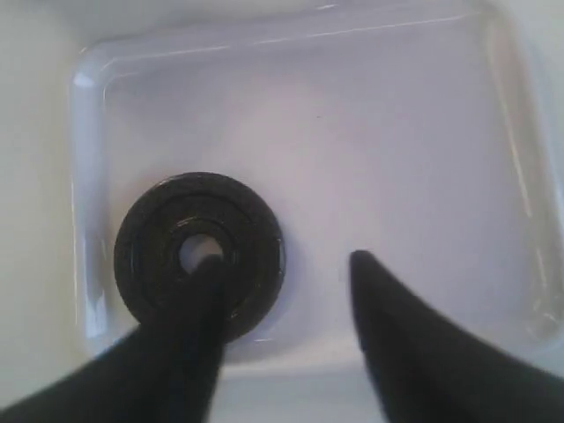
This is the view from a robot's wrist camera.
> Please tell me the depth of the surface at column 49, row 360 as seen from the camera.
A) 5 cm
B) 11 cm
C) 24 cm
C)
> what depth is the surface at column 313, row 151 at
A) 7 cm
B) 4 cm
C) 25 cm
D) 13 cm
C)
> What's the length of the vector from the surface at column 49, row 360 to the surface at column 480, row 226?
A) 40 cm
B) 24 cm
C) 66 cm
B)
